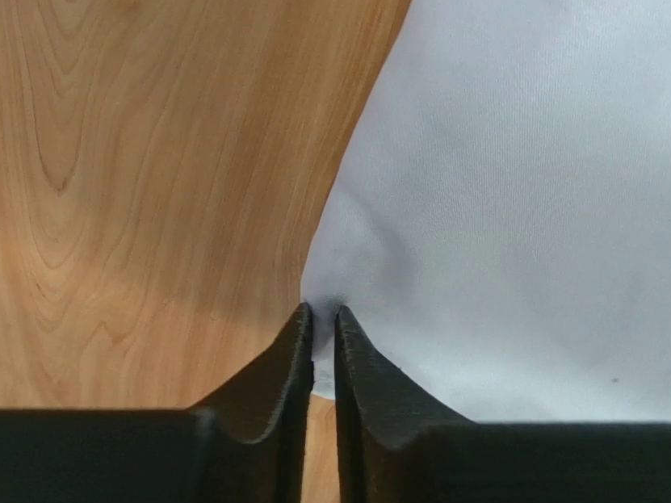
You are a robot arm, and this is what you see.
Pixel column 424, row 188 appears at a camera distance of 0.13 m.
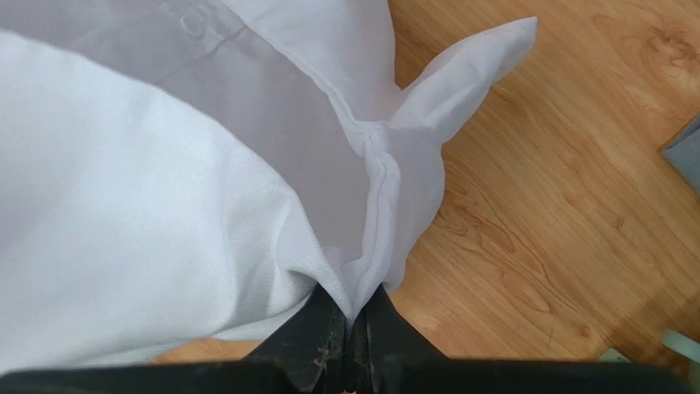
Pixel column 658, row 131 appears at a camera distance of 0.35 m.
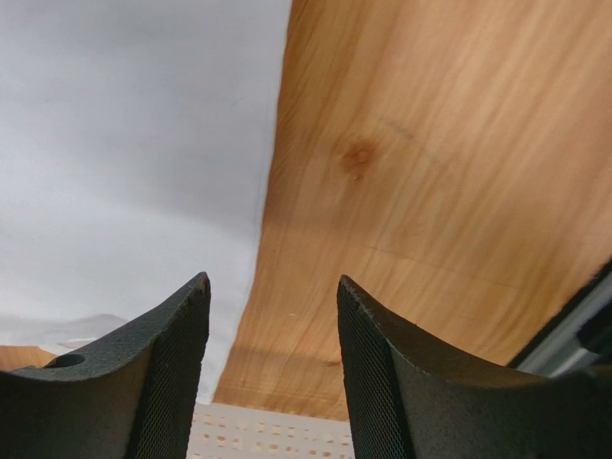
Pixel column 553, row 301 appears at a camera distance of 0.20 m.
